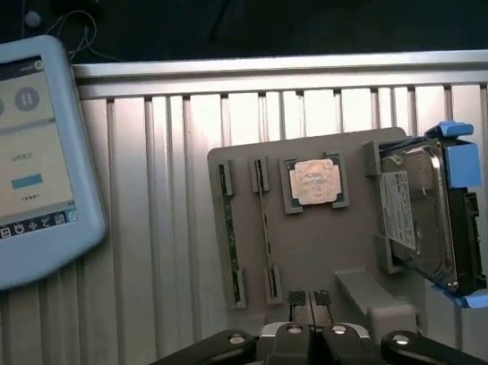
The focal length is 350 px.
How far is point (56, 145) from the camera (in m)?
0.334
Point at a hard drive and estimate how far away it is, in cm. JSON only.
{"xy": [425, 210], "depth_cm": 24.4}
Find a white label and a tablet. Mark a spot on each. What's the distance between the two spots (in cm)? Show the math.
White label: pixel (397, 216), depth ≈ 30.3 cm
Tablet: pixel (81, 233), depth ≈ 33.0 cm
Offset in the image plane ≈ 28.9 cm
Depth offset = 33.0 − 30.3 = 2.7 cm
Total distance = √(offset in the image plane² + depth offset²) = √(28.9² + 2.7²) = 29.0 cm
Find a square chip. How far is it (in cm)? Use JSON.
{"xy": [314, 182], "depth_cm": 35.0}
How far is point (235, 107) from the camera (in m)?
0.372
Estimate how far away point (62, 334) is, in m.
0.363
